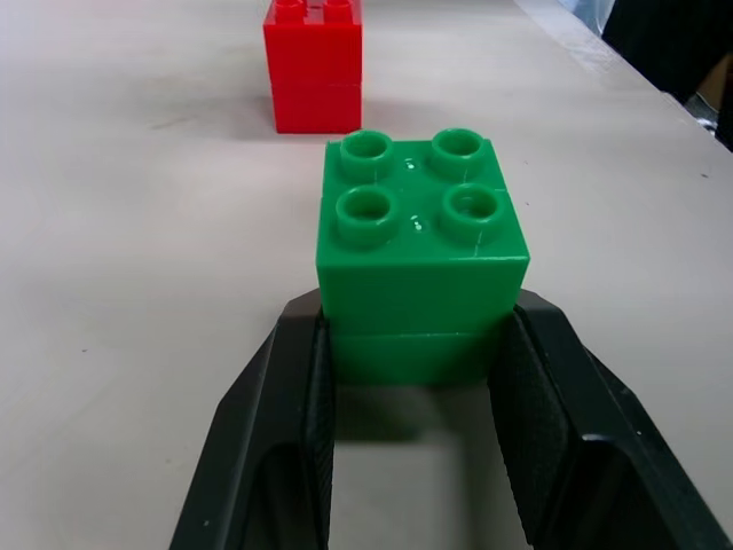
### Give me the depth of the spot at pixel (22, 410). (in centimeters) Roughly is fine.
Roughly 10 cm.

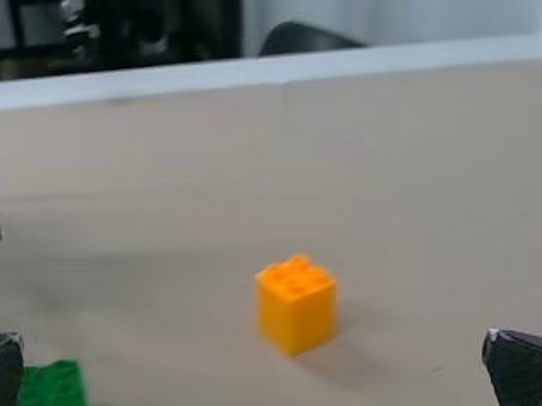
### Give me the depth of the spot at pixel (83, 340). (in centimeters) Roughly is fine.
Roughly 36 cm.

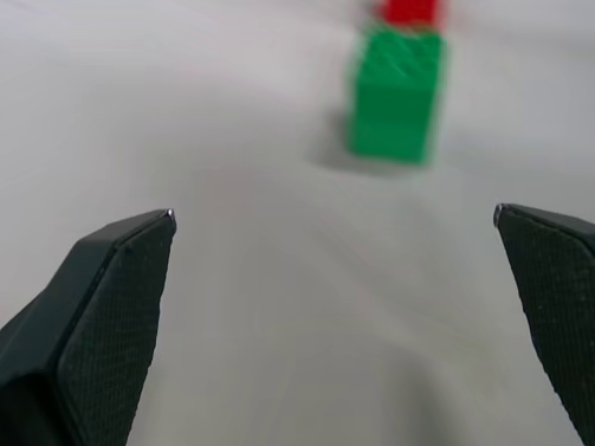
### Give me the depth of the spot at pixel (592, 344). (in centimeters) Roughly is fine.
Roughly 7 cm.

